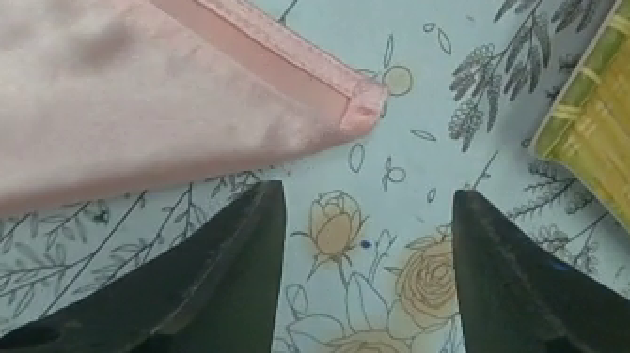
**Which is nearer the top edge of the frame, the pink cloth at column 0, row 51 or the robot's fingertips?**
The pink cloth at column 0, row 51.

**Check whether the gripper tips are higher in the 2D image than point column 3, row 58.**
No.

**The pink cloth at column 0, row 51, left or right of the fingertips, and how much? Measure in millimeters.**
Left: 92 millimeters.

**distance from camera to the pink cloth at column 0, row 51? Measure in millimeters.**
184 millimeters.

